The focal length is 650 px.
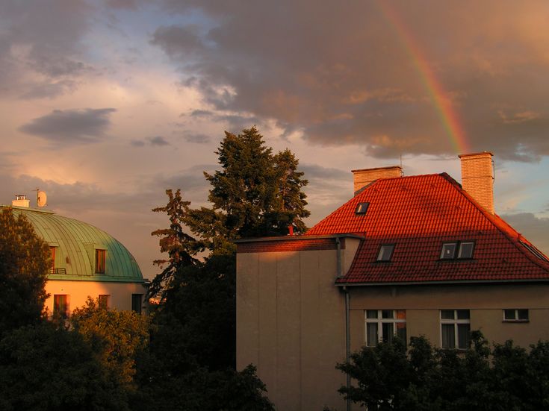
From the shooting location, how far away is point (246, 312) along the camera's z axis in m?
29.8

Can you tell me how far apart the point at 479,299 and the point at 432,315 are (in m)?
1.93

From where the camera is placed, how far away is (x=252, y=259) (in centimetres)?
2994

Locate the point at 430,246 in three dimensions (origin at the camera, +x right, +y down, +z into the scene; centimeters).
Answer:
(648, 170, 2711)

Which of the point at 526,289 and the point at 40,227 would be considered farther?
the point at 40,227

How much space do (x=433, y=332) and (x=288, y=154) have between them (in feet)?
96.8

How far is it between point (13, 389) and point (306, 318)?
39.1ft

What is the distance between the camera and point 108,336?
89.7 feet

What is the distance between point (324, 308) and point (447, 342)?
5.29 metres

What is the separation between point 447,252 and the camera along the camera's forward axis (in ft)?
87.0

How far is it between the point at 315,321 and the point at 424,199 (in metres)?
7.63

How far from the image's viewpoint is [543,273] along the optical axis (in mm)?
23510

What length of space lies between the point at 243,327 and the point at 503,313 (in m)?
11.4

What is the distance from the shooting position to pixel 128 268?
2152 inches

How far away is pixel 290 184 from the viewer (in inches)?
2076

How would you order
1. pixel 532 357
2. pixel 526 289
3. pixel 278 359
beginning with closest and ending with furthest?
pixel 532 357 → pixel 526 289 → pixel 278 359

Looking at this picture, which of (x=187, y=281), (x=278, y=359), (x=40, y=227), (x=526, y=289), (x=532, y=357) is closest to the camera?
(x=532, y=357)

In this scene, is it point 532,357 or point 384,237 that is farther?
point 384,237

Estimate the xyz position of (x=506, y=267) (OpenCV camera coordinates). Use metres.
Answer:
(8.75, 2.34, 24.60)

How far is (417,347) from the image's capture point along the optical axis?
1858cm

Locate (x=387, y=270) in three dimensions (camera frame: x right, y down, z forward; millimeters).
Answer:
(4634, 2670, 26841)

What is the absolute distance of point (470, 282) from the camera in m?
24.6

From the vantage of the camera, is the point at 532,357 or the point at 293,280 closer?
the point at 532,357
